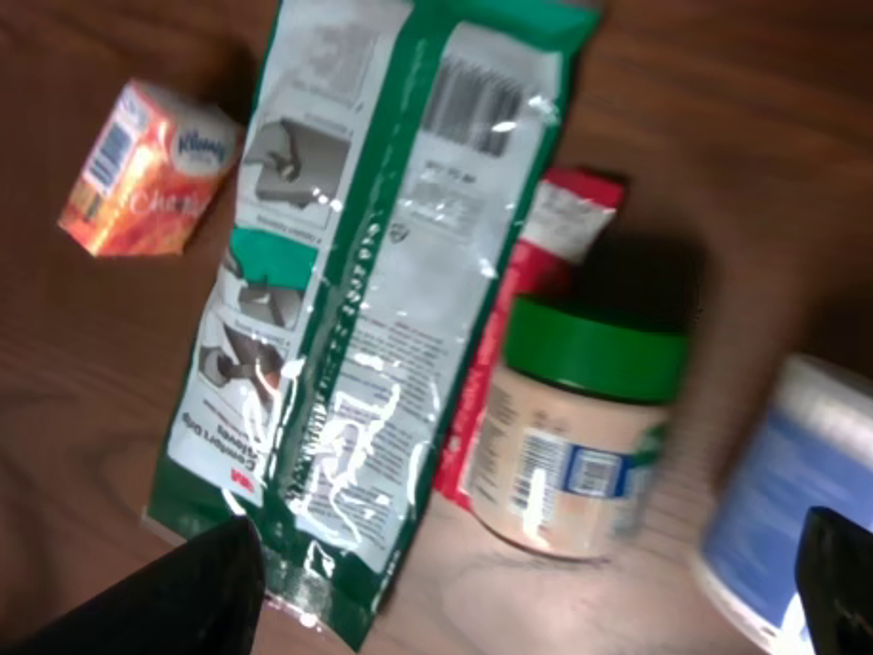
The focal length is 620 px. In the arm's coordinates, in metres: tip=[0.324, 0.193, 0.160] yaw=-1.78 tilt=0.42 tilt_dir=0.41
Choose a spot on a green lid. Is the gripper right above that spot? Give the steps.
Green lid: pixel (614, 361)
Spot straight below the gripper: (605, 420)
Offset right in the picture ≈ 0.002 m
Offset up in the picture ≈ 0.020 m
Picture right, in the arm's axes = (cos(yaw), sin(yaw)) = (cos(-1.78), sin(-1.78)) = (-0.208, -0.978)
Picture up, in the arm's axes = (-sin(yaw), cos(yaw)) = (0.978, -0.208)
Move = offset right × picture right + offset up × picture up = 0.002 × (-0.208, -0.978) + 0.020 × (0.978, -0.208) = (0.019, -0.006) m
Goal = tip + move = (0.324, 0.193) + (0.019, -0.006) = (0.343, 0.187) m
Distance to move = √(0.019² + (-0.006)²) = 0.01992 m
Lined up (within 0.02 m)? 0.01992 < 0.02, so yes
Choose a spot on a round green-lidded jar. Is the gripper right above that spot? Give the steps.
Round green-lidded jar: pixel (585, 384)
Spot straight below the gripper: (605, 420)
Offset right in the picture ≈ -0.007 m
Offset up in the picture ≈ 0.012 m
Picture right, in the arm's axes = (cos(yaw), sin(yaw)) = (cos(-1.78), sin(-1.78)) = (-0.208, -0.978)
Picture up, in the arm's axes = (-sin(yaw), cos(yaw)) = (0.978, -0.208)
Move = offset right × picture right + offset up × picture up = -0.007 × (-0.208, -0.978) + 0.012 × (0.978, -0.208) = (0.013, 0.004) m
Goal = tip + move = (0.324, 0.193) + (0.013, 0.004) = (0.337, 0.197) m
Distance to move = √(0.013² + 0.004²) = 0.014 m
Lined up (within 0.02 m)? 0.014 < 0.02, so yes
